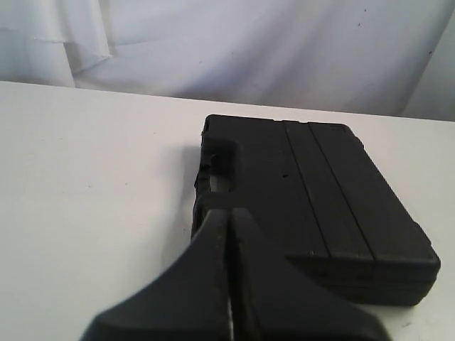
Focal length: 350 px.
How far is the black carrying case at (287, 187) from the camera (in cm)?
37.5
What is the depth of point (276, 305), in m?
0.062
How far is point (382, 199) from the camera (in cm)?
36.8
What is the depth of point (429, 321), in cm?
31.7
